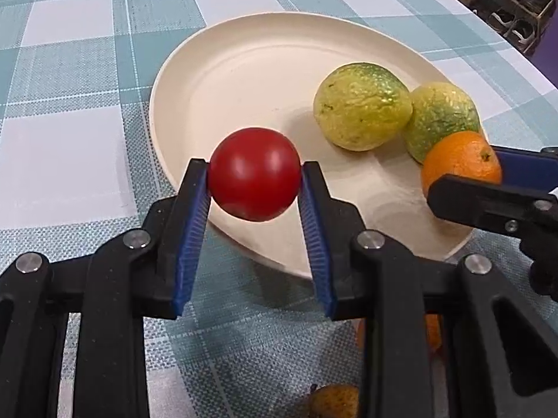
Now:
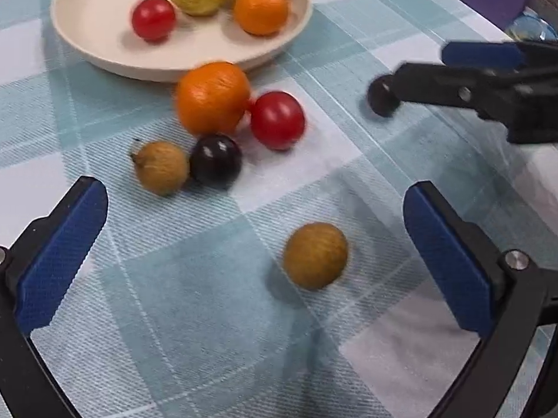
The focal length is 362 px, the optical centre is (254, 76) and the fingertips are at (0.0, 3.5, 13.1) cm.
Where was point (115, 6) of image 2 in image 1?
[232, 107]
